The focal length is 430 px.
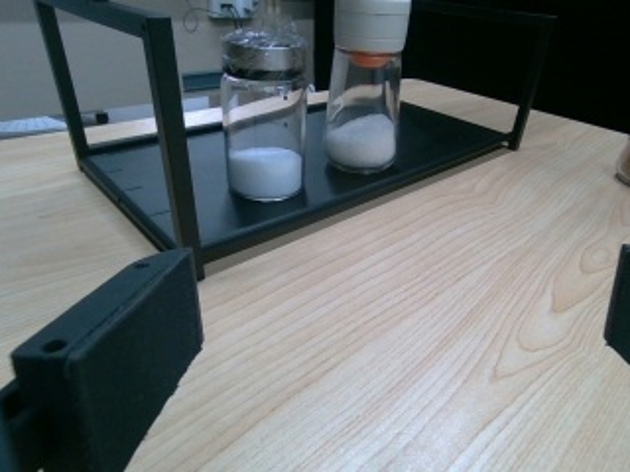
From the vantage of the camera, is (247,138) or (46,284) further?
(247,138)

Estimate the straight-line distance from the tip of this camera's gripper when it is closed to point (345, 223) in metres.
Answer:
0.236

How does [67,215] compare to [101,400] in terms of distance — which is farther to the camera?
[67,215]

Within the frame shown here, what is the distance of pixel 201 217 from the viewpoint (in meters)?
0.326

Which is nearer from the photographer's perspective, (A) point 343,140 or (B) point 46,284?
(B) point 46,284

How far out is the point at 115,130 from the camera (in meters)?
0.505

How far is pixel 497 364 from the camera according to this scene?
8.68 inches

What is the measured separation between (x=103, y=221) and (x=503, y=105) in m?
0.631

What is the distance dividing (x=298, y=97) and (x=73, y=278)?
0.190m

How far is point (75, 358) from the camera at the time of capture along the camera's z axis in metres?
0.066

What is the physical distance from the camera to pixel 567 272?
0.968 feet

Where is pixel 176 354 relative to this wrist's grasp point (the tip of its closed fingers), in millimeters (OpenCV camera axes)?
(-50, 18, -18)

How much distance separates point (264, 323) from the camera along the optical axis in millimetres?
246

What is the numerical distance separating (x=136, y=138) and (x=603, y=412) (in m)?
0.433

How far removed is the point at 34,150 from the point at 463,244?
0.423 m

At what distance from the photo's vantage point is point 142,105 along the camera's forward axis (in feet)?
5.478

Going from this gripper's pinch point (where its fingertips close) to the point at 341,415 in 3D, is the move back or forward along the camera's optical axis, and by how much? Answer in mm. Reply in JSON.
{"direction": "forward", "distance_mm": 82}

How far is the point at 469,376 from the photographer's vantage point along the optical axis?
214 millimetres

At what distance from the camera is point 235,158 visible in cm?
33.3

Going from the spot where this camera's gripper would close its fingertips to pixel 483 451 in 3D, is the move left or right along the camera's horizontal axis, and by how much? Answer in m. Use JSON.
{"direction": "right", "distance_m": 0.053}

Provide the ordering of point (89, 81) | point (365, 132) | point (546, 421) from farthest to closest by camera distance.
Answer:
point (89, 81), point (365, 132), point (546, 421)

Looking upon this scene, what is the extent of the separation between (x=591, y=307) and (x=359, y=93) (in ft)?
0.798

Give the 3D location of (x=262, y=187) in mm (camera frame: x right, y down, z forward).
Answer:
(-40, -38, 340)

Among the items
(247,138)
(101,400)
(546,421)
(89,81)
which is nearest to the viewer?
(101,400)

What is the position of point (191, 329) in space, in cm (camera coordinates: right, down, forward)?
(-2.9, 2.2, 10.5)

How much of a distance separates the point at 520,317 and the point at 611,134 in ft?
1.688

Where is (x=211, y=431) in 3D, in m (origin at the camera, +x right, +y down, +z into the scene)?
(-0.044, 0.084, 0.187)
